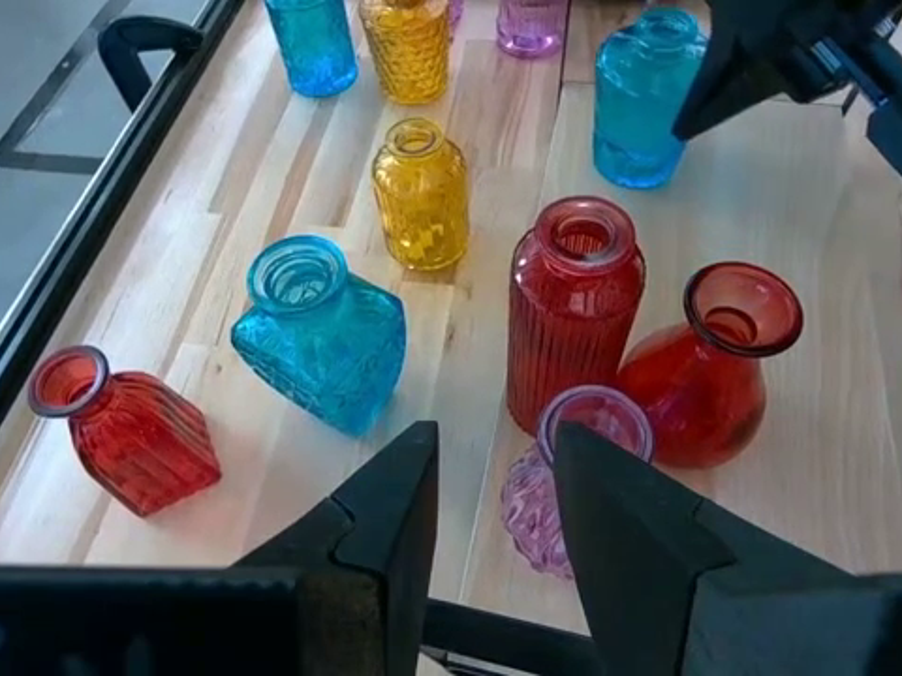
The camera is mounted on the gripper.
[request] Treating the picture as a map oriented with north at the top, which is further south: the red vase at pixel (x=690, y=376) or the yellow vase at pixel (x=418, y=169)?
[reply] The red vase
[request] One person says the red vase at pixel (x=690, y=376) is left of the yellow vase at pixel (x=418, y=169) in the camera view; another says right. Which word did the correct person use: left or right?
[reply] Right
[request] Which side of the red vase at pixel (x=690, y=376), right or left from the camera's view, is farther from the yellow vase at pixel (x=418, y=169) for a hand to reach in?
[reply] Right
